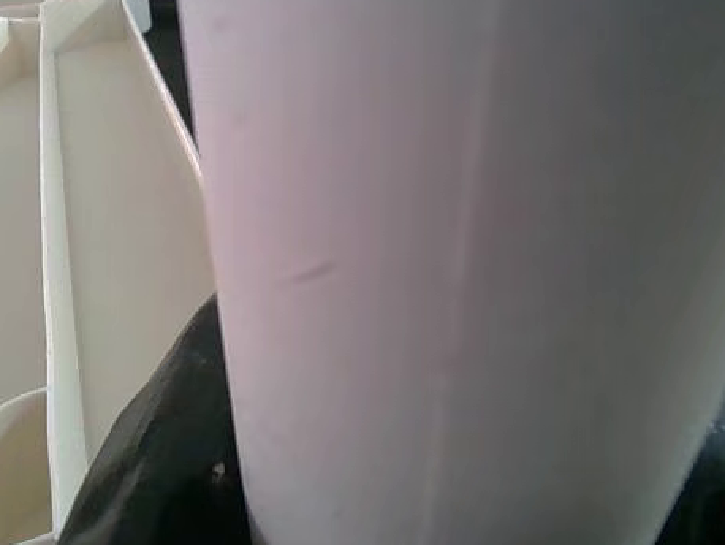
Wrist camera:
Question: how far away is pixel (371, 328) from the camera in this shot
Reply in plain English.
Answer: Roughly 2.0 inches.

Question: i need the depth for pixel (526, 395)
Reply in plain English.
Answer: Looks like 2.1 inches.

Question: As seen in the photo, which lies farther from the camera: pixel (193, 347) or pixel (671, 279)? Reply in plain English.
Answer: Pixel (193, 347) lies farther out.

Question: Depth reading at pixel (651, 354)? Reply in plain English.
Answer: About 2.1 inches from the camera.

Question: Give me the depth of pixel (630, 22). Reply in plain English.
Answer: It's about 1.5 inches away.

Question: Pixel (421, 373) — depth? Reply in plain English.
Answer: I'd say 2.1 inches.

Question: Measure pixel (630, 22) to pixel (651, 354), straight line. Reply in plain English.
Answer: That's roughly 1.1 inches.

